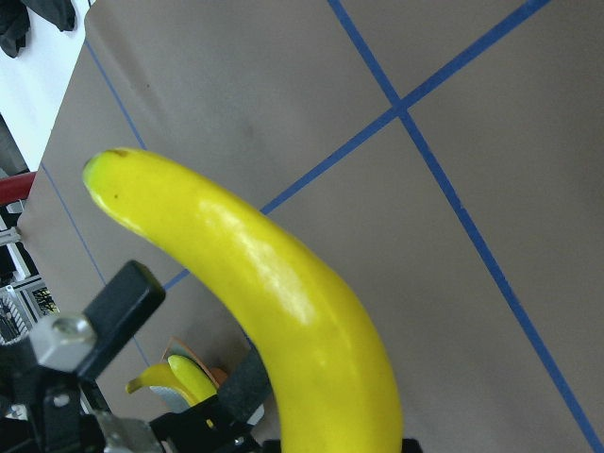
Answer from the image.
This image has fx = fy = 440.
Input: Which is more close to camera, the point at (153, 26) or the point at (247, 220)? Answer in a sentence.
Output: The point at (247, 220) is nearer.
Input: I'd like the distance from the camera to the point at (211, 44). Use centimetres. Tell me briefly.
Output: Close to 51.7 centimeters.
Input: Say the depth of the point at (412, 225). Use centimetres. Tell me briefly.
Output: Somewhere near 41.8 centimeters.
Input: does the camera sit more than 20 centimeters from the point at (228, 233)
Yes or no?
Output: No.
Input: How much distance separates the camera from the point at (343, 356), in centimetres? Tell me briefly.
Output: Estimated at 11.1 centimeters.
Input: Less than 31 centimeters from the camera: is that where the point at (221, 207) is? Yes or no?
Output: Yes.
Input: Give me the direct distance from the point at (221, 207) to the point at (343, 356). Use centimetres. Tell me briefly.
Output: 5.4 centimeters or so.
